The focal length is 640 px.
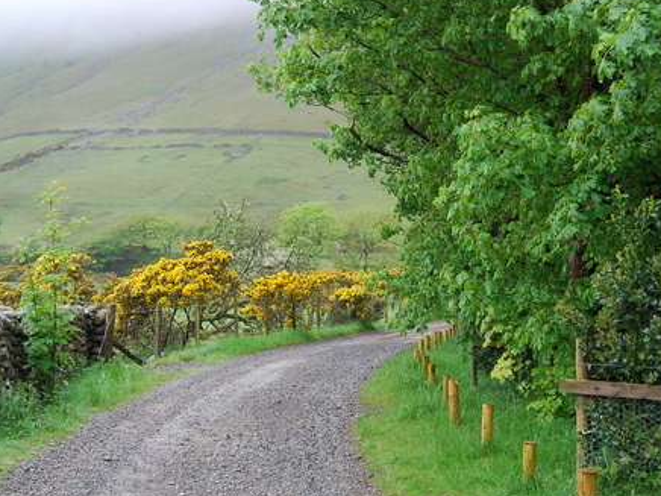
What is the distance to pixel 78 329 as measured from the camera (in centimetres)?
1226

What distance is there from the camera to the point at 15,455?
29.6 ft

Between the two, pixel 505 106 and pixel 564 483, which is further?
pixel 505 106

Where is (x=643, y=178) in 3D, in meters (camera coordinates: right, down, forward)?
(3.77, -0.84, 7.87)

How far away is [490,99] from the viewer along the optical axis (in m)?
9.15

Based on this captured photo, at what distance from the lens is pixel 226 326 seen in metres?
27.2

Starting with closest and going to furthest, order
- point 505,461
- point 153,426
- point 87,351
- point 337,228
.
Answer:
point 505,461, point 153,426, point 87,351, point 337,228

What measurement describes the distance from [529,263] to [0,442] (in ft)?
26.5

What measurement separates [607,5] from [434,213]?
479 centimetres

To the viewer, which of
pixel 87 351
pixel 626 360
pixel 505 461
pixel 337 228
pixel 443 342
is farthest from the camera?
pixel 337 228

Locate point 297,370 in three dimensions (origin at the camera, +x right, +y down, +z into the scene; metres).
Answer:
(-0.89, 3.36, 17.43)

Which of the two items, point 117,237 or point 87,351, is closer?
point 87,351

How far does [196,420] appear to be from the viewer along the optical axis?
11.6 metres

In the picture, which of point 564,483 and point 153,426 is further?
point 153,426

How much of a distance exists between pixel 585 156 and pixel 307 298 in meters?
22.6

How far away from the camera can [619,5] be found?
6223mm

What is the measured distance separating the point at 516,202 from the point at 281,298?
19927 mm

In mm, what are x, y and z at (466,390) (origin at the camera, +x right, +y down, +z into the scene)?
(2579, 2717, 12256)

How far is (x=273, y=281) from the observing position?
26.7 m

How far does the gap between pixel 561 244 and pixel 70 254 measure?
919 cm

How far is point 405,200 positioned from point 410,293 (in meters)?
2.08

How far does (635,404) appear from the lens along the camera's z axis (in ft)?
19.2

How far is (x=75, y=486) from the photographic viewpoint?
8.04 meters
